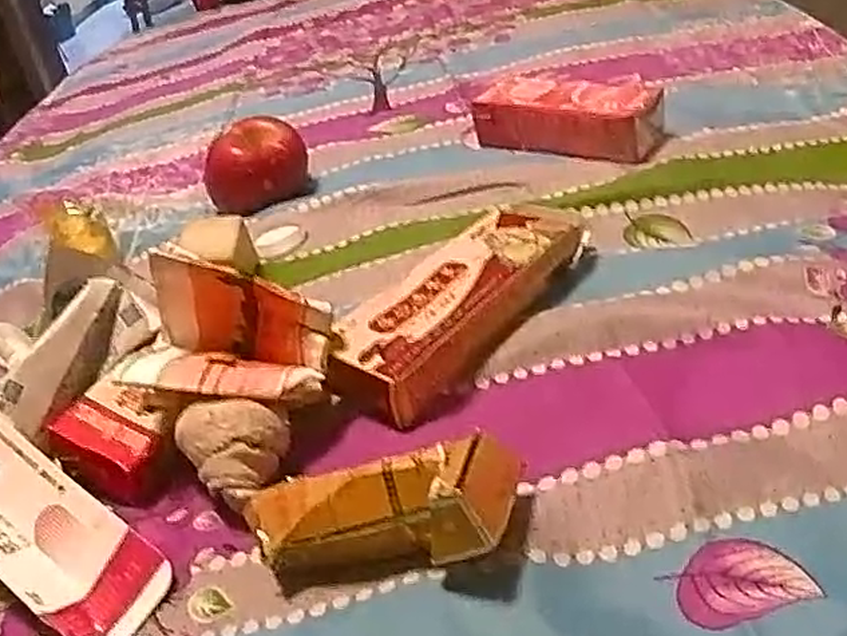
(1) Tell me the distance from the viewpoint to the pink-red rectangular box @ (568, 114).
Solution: 52.9 centimetres
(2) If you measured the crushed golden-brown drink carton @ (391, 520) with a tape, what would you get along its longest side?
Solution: 9.2 centimetres
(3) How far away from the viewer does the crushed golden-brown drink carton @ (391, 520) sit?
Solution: 26.7 centimetres
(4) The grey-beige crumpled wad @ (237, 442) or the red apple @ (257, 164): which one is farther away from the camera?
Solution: The red apple
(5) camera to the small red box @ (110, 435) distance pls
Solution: 33.9 centimetres
